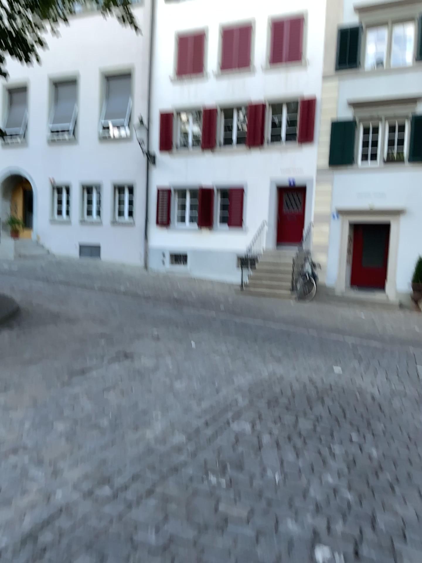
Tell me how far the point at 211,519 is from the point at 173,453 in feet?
2.48

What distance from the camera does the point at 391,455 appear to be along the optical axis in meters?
3.38

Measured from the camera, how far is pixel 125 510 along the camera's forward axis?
2314mm

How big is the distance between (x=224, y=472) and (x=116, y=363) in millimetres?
2399

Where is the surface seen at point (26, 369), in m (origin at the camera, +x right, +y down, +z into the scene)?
(-1.73, 0.88, 4.40)

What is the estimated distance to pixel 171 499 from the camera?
8.09 feet

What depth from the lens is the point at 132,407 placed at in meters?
3.81

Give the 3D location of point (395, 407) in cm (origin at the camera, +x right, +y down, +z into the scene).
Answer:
(181, 128, 456)

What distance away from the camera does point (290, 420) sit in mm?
3922

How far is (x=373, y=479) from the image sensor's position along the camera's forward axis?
117 inches

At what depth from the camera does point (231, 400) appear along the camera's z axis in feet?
14.0

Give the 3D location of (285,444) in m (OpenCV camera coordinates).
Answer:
(0.55, 1.22, 3.39)

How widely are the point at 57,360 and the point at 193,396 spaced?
1503 mm

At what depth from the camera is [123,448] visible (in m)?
3.02

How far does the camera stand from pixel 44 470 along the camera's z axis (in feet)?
8.64

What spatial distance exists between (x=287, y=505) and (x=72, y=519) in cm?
112
